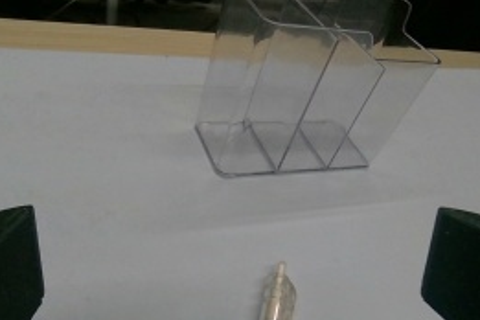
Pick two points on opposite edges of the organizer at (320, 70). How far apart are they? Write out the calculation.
Physical size ≈ 13.5 cm
Opposite edges: (205, 86), (423, 86)
Apparent size = 423 − 205 = 218 px
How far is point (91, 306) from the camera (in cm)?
18.7
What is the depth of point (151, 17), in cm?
176.5
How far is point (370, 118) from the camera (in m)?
0.258
